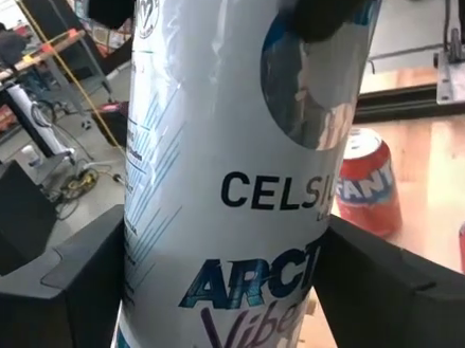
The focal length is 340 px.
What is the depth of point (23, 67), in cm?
340.7
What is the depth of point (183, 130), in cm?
6.9
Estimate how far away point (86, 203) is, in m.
2.679
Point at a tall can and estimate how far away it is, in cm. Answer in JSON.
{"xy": [244, 92], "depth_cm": 6.3}
